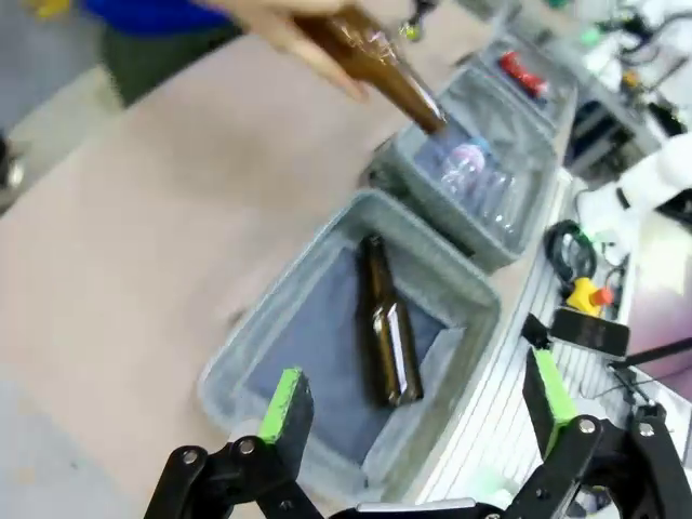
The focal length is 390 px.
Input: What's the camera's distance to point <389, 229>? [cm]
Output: It's roughly 43.9 cm from the lens.
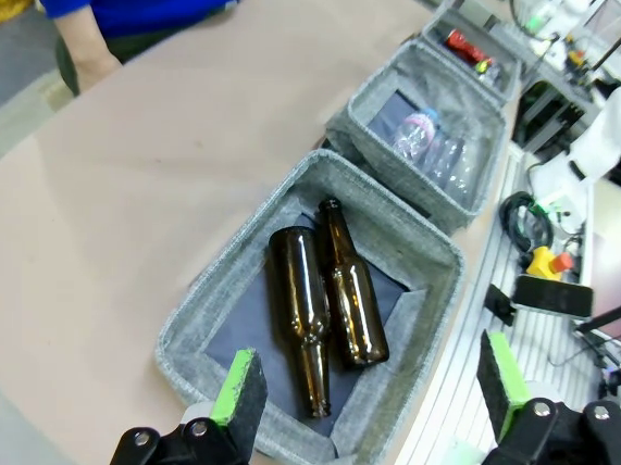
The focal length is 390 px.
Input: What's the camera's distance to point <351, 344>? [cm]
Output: It's roughly 38.2 cm from the lens.
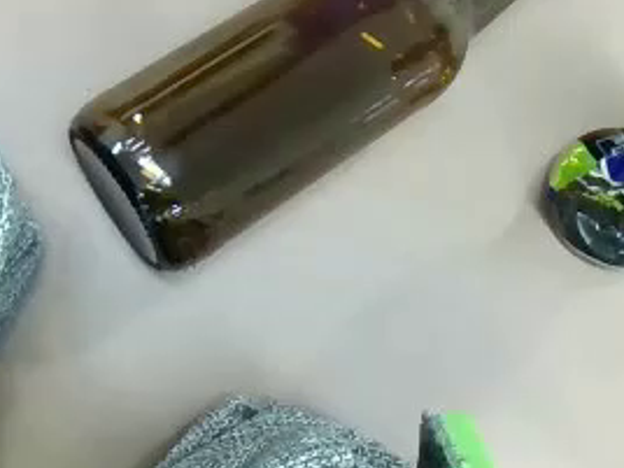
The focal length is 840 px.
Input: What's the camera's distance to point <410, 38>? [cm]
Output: It's roughly 24.3 cm from the lens.
